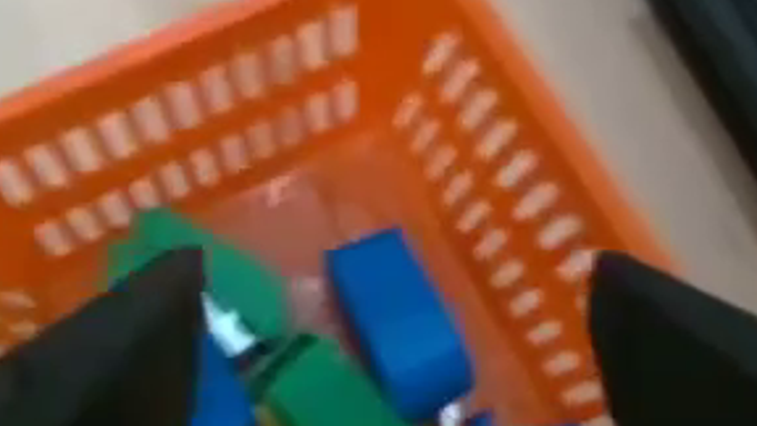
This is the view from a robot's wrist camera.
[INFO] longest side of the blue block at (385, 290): 37 mm.
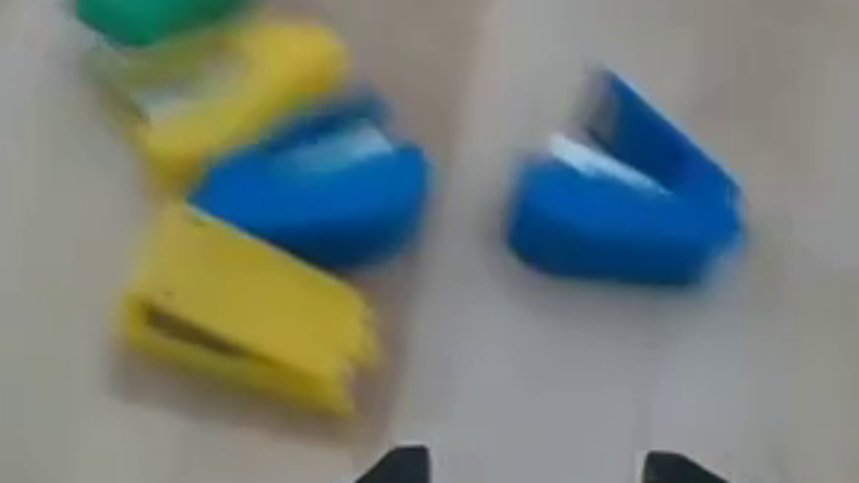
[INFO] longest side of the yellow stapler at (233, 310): 36 mm.
